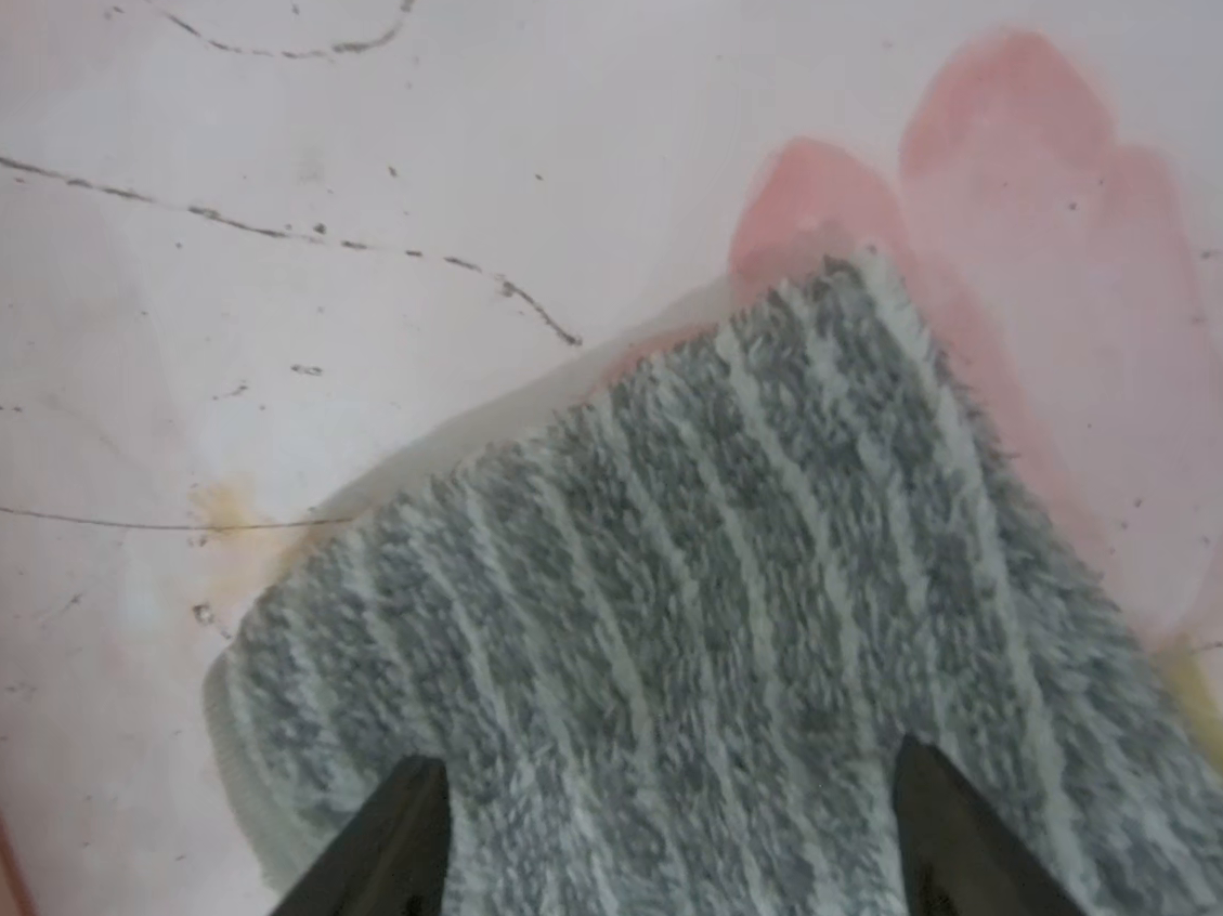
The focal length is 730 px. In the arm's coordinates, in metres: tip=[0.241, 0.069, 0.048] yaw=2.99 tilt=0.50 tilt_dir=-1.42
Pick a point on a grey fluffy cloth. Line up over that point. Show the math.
Grey fluffy cloth: at (754, 571)
Spot straight below the gripper: (690, 711)
Offset right in the picture ≈ 0.010 m
Offset up in the picture ≈ 0.022 m
Picture right, in the arm's axes = (cos(yaw), sin(yaw)) = (cos(2.99), sin(2.99)) = (-0.989, 0.151)
Picture up, in the arm's axes = (-sin(yaw), cos(yaw)) = (-0.151, -0.989)
Move = offset right × picture right + offset up × picture up = 0.010 × (-0.989, 0.151) + 0.022 × (-0.151, -0.989) = (-0.013, -0.020) m
Target = tip + move = (0.241, 0.069) + (-0.013, -0.020) = (0.228, 0.049) m
Distance to move = √((-0.013)² + (-0.020)²) = 0.024 m
Lined up to begin with (within 0.02 m)? 0.024 ≥ 0.02, so no
